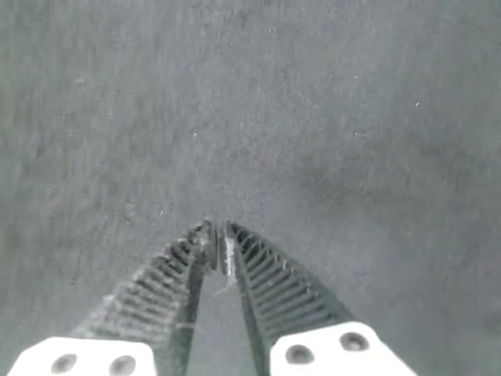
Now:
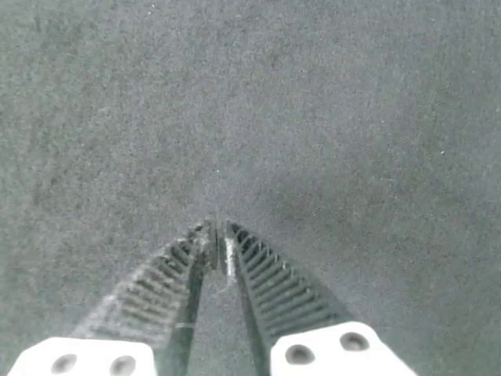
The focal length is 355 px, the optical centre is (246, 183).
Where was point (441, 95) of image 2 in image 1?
[416, 47]
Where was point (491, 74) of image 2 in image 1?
[468, 21]
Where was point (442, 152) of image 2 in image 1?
[417, 104]
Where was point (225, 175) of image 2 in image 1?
[202, 140]
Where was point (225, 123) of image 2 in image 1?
[198, 88]
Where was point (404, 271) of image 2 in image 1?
[381, 223]
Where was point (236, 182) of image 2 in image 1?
[213, 145]
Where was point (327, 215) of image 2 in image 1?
[304, 173]
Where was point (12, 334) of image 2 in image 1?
[18, 295]
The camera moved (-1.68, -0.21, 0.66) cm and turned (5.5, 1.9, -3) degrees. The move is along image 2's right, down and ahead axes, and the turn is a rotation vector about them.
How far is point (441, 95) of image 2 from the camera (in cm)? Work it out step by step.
In image 1: (416, 47)
Lens distortion: small
Corrected for the turn = (416, 47) rotated by (-5.5, -1.9, 3) degrees = (403, 95)
Parallax in x = 403 − 441 = -38 px
Pixels from centre = 403 − 246 = 157 px
Depth = (focal length × move right − pixels from centre × move ahead) ÷ parallax = (355 × (-1.68) − 157 × 0.66) ÷ (-38) = (-596.4 − 103.62) ÷ (-38) = -700.02 ÷ (-38) = 18.4 cm
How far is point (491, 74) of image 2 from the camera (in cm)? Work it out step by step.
In image 1: (468, 21)
Lens distortion: small
Corrected for the turn = (468, 21) rotated by (-5.5, -1.9, 3) degrees = (451, 74)
Parallax in x = 451 − 491 = -40 px
Pixels from centre = 451 − 246 = 205 px
Depth = (focal length × move right − pixels from centre × move ahead) ÷ parallax = (355 × (-1.68) − 205 × 0.66) ÷ (-40) = (-596.4 − 135.3) ÷ (-40) = -731.7 ÷ (-40) = 18.3 cm
